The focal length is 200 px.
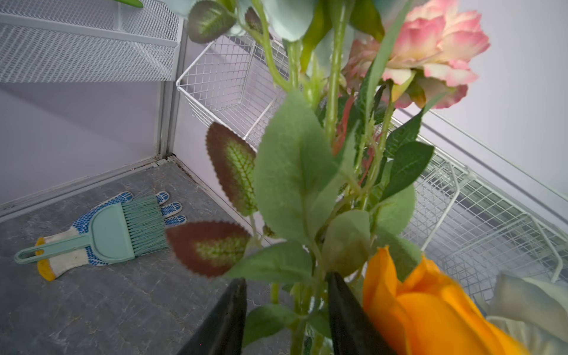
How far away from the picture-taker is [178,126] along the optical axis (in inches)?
20.67

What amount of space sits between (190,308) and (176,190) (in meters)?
0.27

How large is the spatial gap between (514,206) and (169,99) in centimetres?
64.8

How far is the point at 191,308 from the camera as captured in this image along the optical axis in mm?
358

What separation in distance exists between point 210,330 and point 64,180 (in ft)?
1.68

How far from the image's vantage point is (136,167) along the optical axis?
1.599 ft

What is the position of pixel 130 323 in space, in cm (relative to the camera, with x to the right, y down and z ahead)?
(-24.3, 22.0, 31.3)

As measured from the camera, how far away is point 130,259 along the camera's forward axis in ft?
1.20

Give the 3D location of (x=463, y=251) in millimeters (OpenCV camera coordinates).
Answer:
(303, 122, 334)

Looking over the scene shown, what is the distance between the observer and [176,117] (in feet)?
1.68

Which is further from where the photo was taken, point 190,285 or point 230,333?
point 190,285

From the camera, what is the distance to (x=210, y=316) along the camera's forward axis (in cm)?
6.9

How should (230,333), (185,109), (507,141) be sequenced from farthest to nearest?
(185,109), (507,141), (230,333)

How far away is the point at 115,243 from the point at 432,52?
508 millimetres

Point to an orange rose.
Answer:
(431,306)

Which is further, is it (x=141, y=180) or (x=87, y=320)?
(x=141, y=180)

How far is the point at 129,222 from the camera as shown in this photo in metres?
0.41

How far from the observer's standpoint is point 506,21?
0.756 feet
